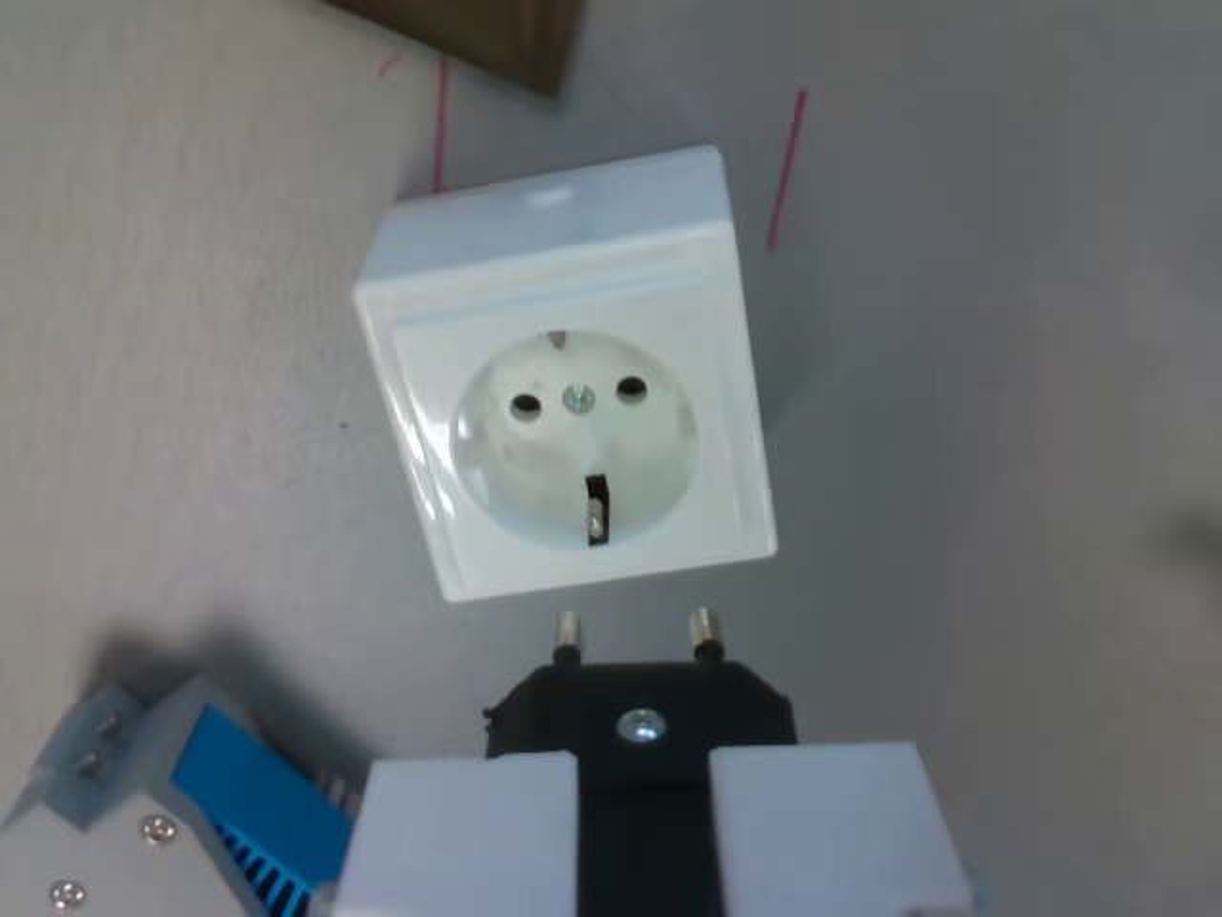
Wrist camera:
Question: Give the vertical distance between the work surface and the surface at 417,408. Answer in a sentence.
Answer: Relative to the work surface, the height of the surface at 417,408 is 0.053 m.

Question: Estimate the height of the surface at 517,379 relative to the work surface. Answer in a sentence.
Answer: Relative to the work surface, the height of the surface at 517,379 is 0.037 m.

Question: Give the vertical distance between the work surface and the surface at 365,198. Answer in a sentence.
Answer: Relative to the work surface, the height of the surface at 365,198 is 0.000 m.

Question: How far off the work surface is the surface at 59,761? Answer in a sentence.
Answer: Measured up from the work surface, the surface at 59,761 is at 0.030 m.

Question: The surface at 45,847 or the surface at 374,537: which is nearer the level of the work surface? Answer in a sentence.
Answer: The one that's lower is the surface at 374,537.

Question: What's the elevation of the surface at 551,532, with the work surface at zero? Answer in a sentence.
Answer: Relative to the work surface, the height of the surface at 551,532 is 0.049 m.

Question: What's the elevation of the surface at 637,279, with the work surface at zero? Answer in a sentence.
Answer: Relative to the work surface, the height of the surface at 637,279 is 0.051 m.

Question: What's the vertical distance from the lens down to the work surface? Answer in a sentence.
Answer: The lens's height over the work surface is 0.222 m.

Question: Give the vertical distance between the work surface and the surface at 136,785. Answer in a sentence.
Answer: The surface at 136,785 is 0.038 m above the work surface.

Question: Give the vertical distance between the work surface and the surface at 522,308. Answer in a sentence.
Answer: Measured up from the work surface, the surface at 522,308 is at 0.052 m.

